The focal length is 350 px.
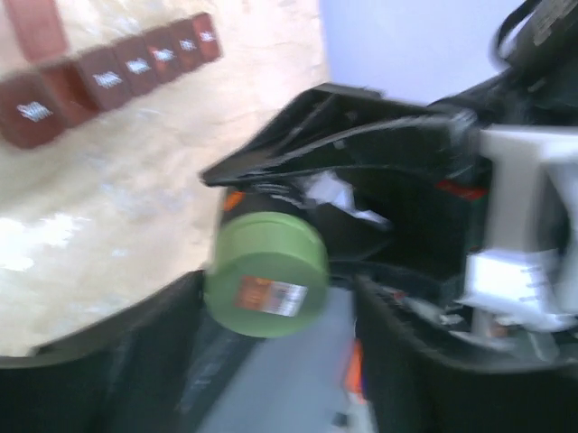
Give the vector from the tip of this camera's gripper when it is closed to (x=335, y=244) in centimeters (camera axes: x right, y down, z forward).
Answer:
(3.1, -1.1, 4.8)

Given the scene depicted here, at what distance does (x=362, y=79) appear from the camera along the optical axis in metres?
0.63

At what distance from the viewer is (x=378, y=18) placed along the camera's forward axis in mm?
566

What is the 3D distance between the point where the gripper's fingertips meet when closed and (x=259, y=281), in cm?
1.5

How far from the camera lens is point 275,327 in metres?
0.15

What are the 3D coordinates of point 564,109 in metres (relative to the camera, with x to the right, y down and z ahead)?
(0.135, -0.055, 0.174)

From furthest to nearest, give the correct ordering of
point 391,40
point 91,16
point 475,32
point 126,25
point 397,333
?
1. point 391,40
2. point 475,32
3. point 126,25
4. point 91,16
5. point 397,333

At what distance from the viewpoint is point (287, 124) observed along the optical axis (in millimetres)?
188

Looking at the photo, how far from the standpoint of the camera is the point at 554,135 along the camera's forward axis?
0.403 ft

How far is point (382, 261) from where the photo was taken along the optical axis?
0.593 ft

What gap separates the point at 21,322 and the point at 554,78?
13.18 inches

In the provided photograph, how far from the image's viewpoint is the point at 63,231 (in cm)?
24.5

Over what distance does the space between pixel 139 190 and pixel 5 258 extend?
0.10 meters

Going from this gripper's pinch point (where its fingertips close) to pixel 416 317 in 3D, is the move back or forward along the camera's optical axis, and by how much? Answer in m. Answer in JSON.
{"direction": "back", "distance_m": 0.055}

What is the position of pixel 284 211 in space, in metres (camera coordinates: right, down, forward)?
(-0.004, -0.003, 0.148)

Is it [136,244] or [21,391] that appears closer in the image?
[21,391]

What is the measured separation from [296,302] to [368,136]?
0.243ft

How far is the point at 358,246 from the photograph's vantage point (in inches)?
7.51

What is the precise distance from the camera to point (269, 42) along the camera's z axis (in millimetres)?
440

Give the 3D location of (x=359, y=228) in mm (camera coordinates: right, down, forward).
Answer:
(38, 5, 204)

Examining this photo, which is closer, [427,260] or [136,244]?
[427,260]

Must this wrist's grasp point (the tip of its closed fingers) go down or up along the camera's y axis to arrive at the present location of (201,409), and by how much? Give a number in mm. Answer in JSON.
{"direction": "down", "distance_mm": 180}

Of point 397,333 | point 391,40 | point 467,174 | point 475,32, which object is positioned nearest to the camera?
point 397,333

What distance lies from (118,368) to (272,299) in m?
0.07

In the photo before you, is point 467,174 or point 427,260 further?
point 427,260

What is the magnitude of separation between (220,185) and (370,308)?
98 millimetres

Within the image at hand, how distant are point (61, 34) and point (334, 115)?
174 millimetres
